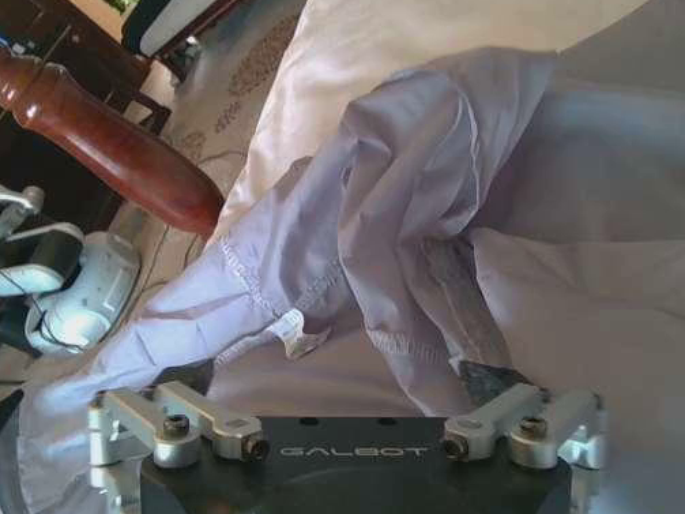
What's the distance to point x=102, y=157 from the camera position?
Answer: 27.2 inches.
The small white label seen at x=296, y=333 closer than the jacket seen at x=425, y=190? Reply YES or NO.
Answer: NO.
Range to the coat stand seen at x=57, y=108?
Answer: 25.3 inches.
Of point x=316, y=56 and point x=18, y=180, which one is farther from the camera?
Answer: Point x=18, y=180.
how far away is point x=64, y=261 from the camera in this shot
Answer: 81.5 inches.
